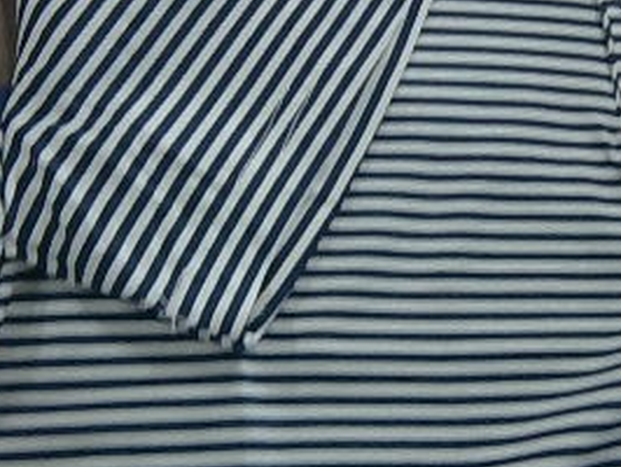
distance from camera to pixel (612, 185), in m? Round it. Just the number.

0.34

Camera-to-pixel (433, 286) range, in m? Round it. Just the number.

0.32

What distance is pixel (285, 314) from the camera at, in m? Round it. Just the number.

0.31

How much distance separates the camera from pixel (145, 80), in m? Round it. Just the number.

0.32

Find the depth of pixel (197, 43). I need it in m. Round it. Just the number.

0.33

depth from camera for pixel (187, 456)
I need it in m. Round it. Just the number.

0.30

Is pixel (426, 47) in excess of 0.26 m from the lens?

Yes

